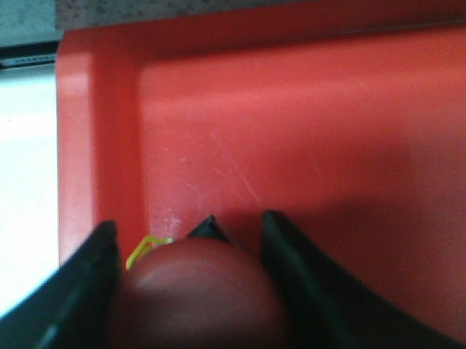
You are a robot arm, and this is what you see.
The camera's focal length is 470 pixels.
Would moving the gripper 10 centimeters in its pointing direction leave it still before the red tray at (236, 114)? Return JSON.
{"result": false}
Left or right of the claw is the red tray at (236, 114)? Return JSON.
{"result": "right"}
